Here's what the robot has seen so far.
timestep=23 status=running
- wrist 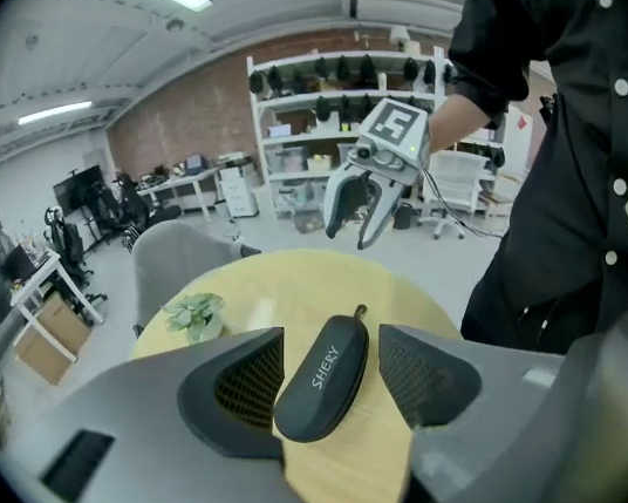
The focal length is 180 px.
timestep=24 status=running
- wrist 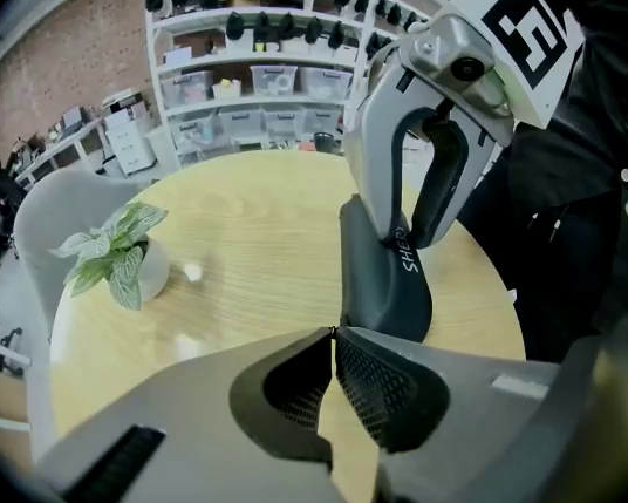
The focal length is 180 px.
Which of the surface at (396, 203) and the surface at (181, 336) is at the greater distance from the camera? surface at (181, 336)
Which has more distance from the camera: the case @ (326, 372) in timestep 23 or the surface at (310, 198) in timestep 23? surface at (310, 198) in timestep 23
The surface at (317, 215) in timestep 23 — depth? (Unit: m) 2.17
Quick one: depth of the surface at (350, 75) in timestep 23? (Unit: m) 1.37
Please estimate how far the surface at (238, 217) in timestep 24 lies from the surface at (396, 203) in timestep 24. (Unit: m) 0.20
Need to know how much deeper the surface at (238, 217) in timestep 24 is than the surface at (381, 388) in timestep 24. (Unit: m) 0.15
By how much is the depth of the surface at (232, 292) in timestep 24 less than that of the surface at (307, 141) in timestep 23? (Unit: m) 1.92
